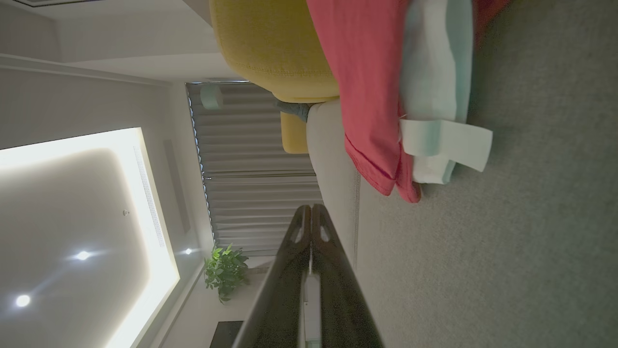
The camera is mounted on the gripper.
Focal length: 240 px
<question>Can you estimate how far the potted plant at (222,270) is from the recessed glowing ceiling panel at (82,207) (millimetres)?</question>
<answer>About 1900 millimetres, straight-line.</answer>
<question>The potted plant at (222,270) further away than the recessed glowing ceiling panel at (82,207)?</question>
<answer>Yep</answer>
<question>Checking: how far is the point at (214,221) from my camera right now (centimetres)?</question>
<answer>That's 429 centimetres.</answer>
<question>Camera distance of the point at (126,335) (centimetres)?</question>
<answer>That's 262 centimetres.</answer>
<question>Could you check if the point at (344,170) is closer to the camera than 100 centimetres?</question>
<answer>Yep</answer>
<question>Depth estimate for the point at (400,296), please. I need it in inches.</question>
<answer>10 inches, roughly.</answer>
